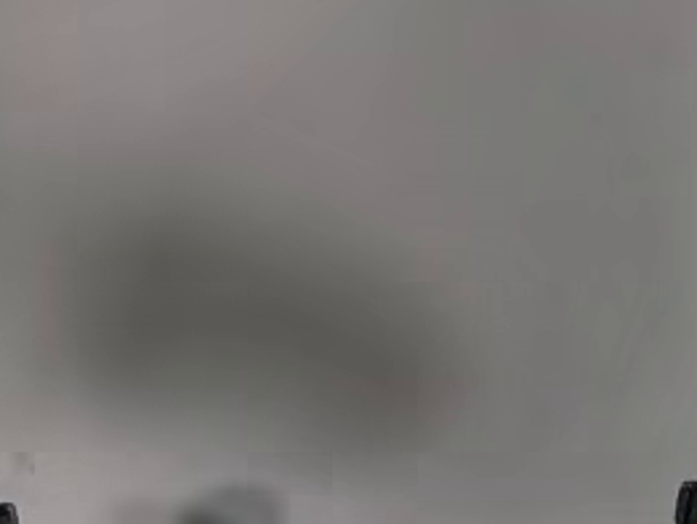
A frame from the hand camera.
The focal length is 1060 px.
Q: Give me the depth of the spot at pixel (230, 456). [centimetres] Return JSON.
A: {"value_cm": 14.5}
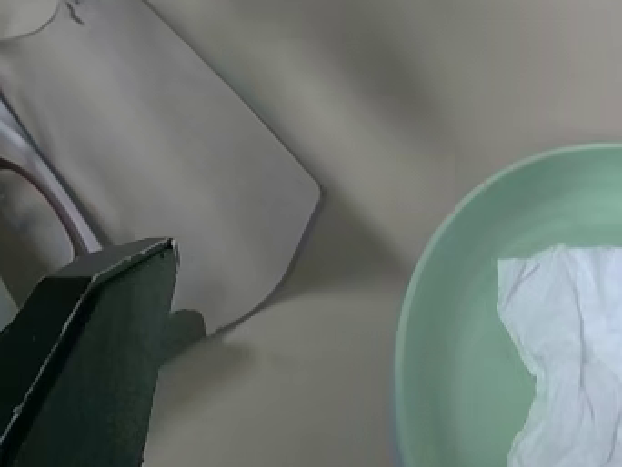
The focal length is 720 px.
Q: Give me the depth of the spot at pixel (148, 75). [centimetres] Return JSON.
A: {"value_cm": 28.0}
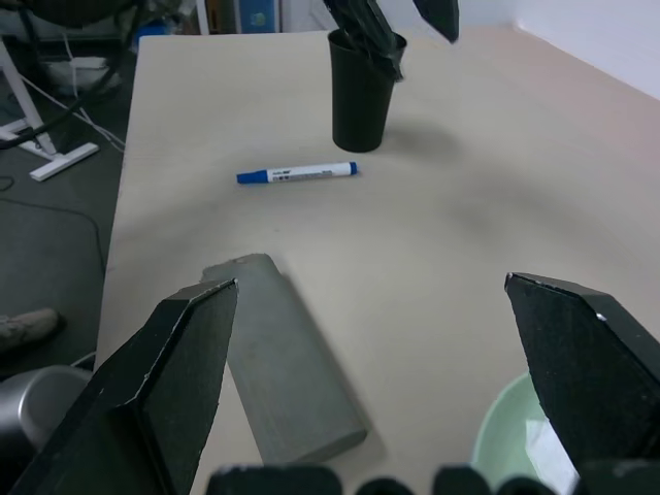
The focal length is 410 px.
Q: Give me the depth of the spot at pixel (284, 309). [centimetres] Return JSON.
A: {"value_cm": 29.0}
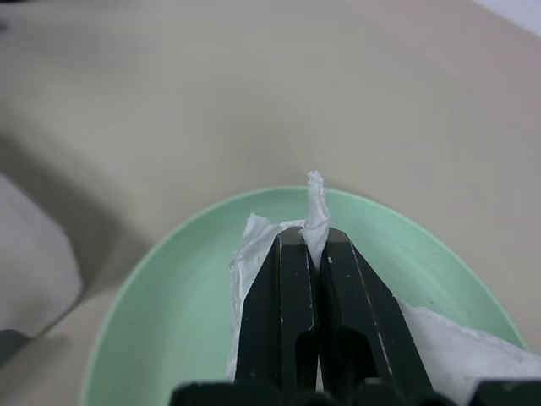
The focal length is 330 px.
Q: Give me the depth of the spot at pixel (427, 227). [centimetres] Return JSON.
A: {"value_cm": 23.3}
